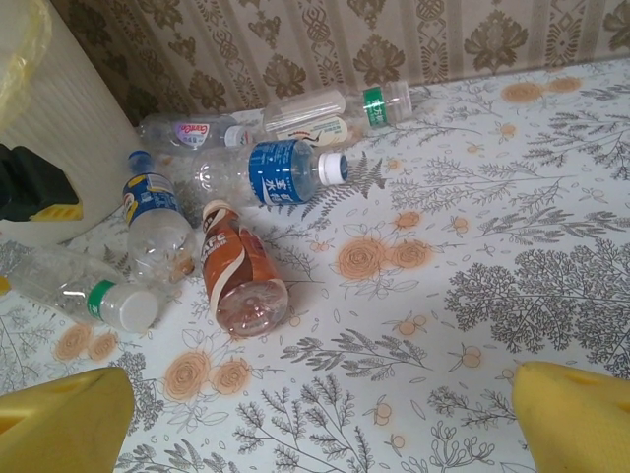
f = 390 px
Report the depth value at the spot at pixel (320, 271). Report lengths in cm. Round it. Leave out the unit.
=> 34
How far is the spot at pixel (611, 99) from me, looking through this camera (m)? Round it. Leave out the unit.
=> 0.37
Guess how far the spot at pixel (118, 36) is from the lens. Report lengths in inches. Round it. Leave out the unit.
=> 23
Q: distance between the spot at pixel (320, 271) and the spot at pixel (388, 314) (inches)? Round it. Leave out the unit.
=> 3
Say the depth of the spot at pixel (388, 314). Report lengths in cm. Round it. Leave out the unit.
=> 29
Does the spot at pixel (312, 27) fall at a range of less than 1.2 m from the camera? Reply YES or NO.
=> YES.
